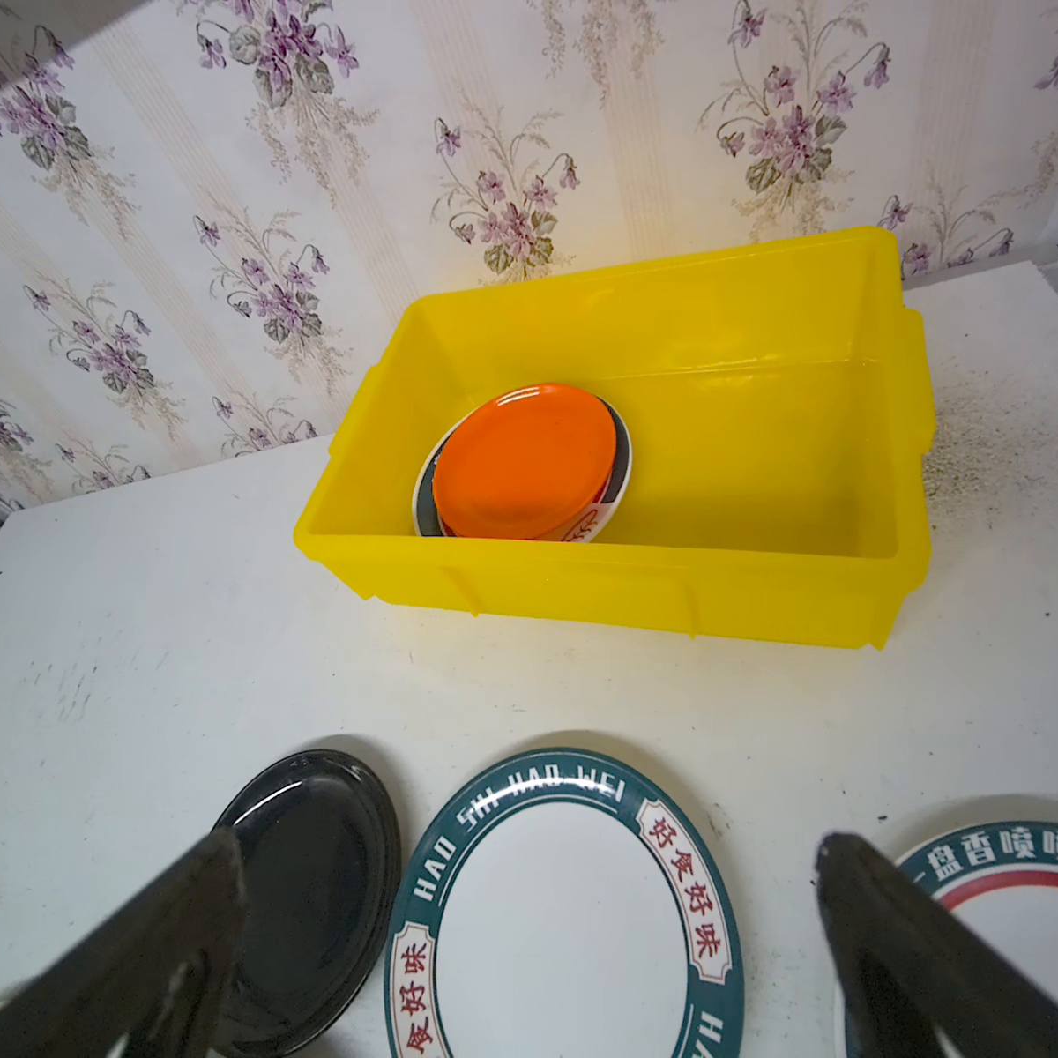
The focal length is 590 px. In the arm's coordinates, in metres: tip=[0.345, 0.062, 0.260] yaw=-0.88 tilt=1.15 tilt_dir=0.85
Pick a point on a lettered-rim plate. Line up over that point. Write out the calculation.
Lettered-rim plate: at (569, 924)
Where the gripper would land: (691, 960)
Offset right in the image ≈ -0.058 m
Offset up in the image ≈ 0.016 m
Image right, in the arm's axes = (cos(yaw), sin(yaw)) = (cos(-0.88), sin(-0.88)) = (0.637, -0.771)
Image up, in the arm's axes = (-sin(yaw), cos(yaw)) = (0.771, 0.637)
Move = offset right × image right + offset up × image up = -0.058 × (0.637, -0.771) + 0.016 × (0.771, 0.637) = (-0.025, 0.055) m
Target = tip + move = (0.345, 0.062) + (-0.025, 0.055) = (0.320, 0.117) m
Length of the move = √((-0.025)² + 0.055²) = 0.060 m
Lined up already (within 0.02 m)? 0.060 ≥ 0.02, so no
